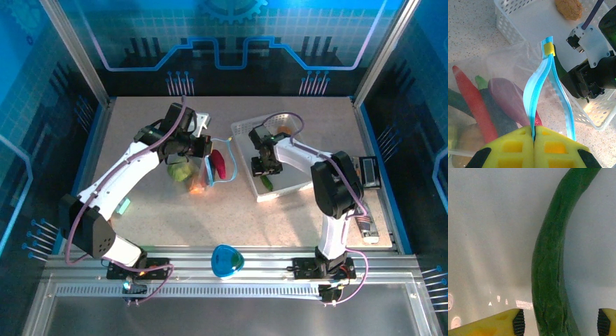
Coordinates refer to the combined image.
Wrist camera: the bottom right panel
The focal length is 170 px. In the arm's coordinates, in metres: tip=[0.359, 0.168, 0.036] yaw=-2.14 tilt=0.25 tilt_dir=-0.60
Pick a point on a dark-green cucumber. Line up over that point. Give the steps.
Dark-green cucumber: at (553, 265)
Spot straight below the gripper: (560, 317)
Offset right in the picture ≈ -0.004 m
Offset up in the picture ≈ 0.028 m
Picture right, in the arm's axes = (cos(yaw), sin(yaw)) = (cos(-2.14), sin(-2.14)) = (-0.539, -0.842)
Picture up, in the arm's axes = (-sin(yaw), cos(yaw)) = (0.842, -0.539)
Move = offset right × picture right + offset up × picture up = -0.004 × (-0.539, -0.842) + 0.028 × (0.842, -0.539) = (0.026, -0.012) m
New position = tip + move = (0.359, 0.168) + (0.026, -0.012) = (0.385, 0.156) m
Length of the move = √(0.026² + (-0.012)²) = 0.029 m
Already lined up (within 0.02 m)? 0.029 ≥ 0.02, so no
